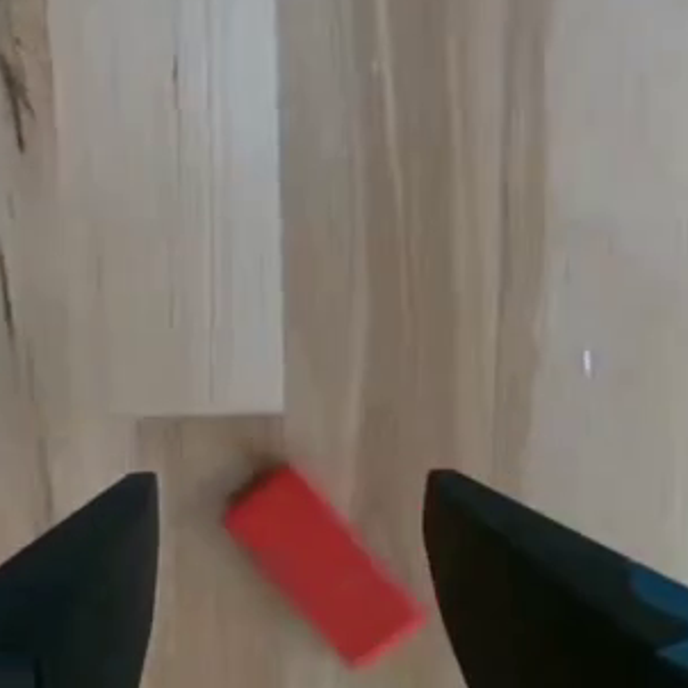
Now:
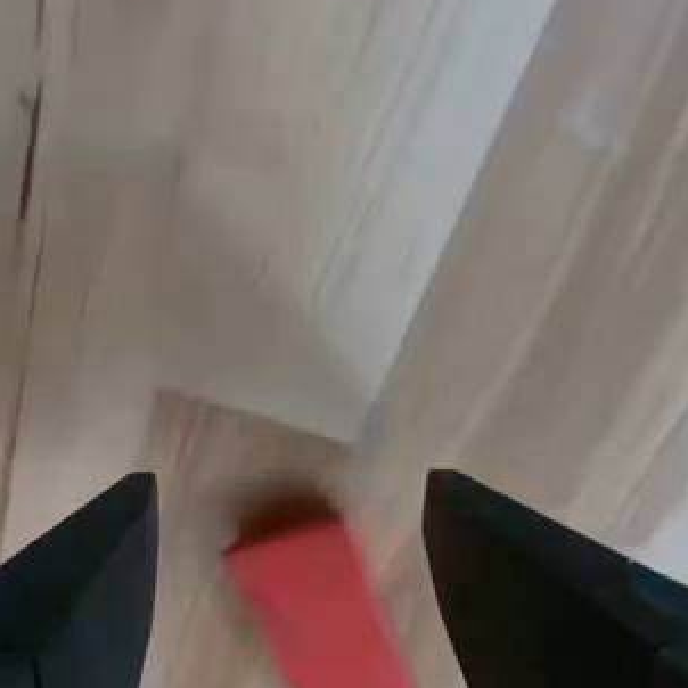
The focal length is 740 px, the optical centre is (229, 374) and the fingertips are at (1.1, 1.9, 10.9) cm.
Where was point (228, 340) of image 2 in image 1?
[169, 367]
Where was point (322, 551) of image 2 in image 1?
[290, 494]
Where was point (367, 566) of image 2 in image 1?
[330, 499]
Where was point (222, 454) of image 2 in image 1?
[195, 450]
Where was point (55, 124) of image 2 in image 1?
[17, 270]
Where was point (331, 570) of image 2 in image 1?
[303, 509]
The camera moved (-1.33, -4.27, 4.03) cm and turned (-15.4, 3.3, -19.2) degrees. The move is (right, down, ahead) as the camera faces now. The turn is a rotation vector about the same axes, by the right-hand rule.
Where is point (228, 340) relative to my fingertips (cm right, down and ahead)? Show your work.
Match in image 1: (169, 367)
Lens distortion: small
With the camera's turn undone = (169, 367) rotated by (15.4, -3.3, 19.2) degrees = (163, 138)
Disparity in y = 138 - 340 = -202 px
Pixels from centre = 138 - 374 = -236 px
Depth = (focal length * move down - pixels from centre * move ahead) / disparity = (740 * (-4.27) - (-236) * 4.03) / (-202) = (-3159.8 - (-951.08)) / (-202) = -2208.72 / (-202) = 10.9 cm
Right of the camera = (x - centre x) * depth / focal length = (228 - 229) * 10.9 / 740 = 0.0 cm
Down from the camera = (y - centre y) * depth / focal length = (340 - 374) * 10.9 / 740 = -0.5 cm
From the fingertips = (right, down, depth) - fingertips = (0.0, -0.5, 10.9) - (1.1, 1.9, 10.9) = (-1.1, -2.4, 0.0) cm
Would the fingertips close on that exact spot? no
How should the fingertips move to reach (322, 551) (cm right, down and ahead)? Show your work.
Match in image 1: (290, 494)
Lens distortion: small
With the camera's turn undone = (290, 494) rotated by (15.4, -3.3, 19.2) degrees = (238, 304)
Disparity in y = 304 - 551 = -247 px
Pixels from centre = 304 - 374 = -70 px
Depth = (focal length * move down - pixels from centre * move ahead) / disparity = (740 * (-4.27) - (-70) * 4.03) / (-247) = (-3159.8 - (-282.1)) / (-247) = -2877.7 / (-247) = 11.7 cm
Right of the camera = (x - centre x) * depth / focal length = (322 - 229) * 11.7 / 740 = 1.5 cm
Down from the camera = (y - centre y) * depth / focal length = (551 - 374) * 11.7 / 740 = 2.8 cm
From the fingertips = (right, down, depth) - fingertips = (1.5, 2.8, 11.7) - (1.1, 1.9, 10.9) = (0.4, 0.9, 0.8) cm
Would the fingertips close on that exact spot? maybe
